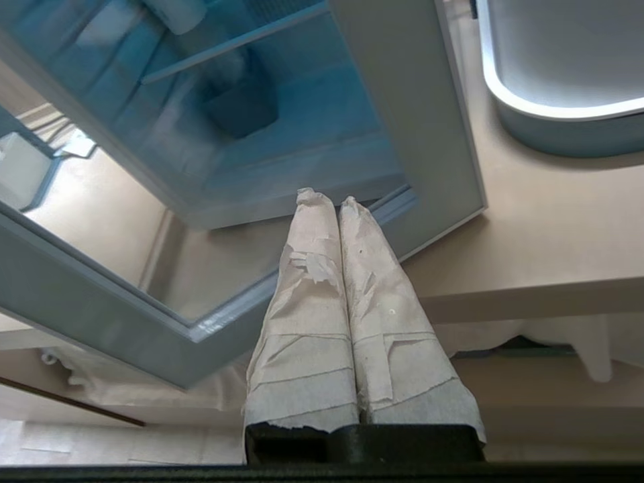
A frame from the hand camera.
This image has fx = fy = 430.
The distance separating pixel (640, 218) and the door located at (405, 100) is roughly 0.241 m.
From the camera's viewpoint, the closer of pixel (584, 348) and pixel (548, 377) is pixel (584, 348).
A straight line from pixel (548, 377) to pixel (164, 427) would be 1.314 m long.
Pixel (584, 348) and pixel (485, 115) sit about 0.388 m from each other.
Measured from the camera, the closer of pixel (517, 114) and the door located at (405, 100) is the door located at (405, 100).
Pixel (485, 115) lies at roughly 0.517 m from the camera.
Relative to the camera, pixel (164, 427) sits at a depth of 1.541 m.
